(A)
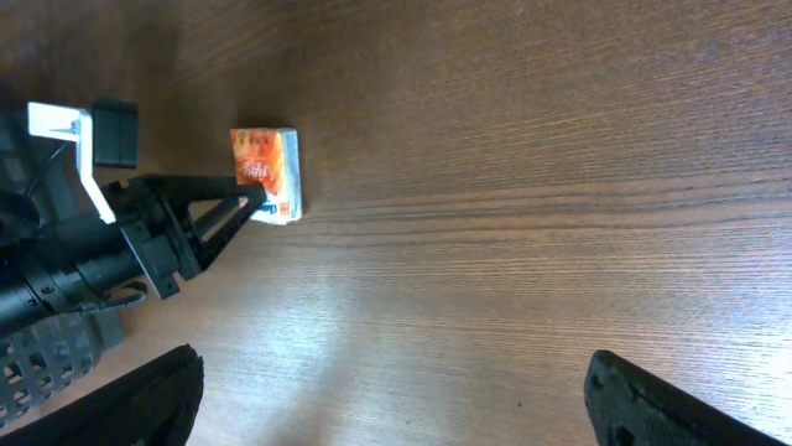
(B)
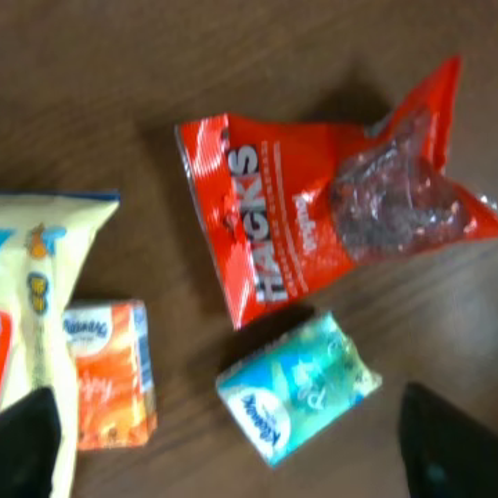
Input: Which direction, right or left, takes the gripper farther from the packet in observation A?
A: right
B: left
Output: A
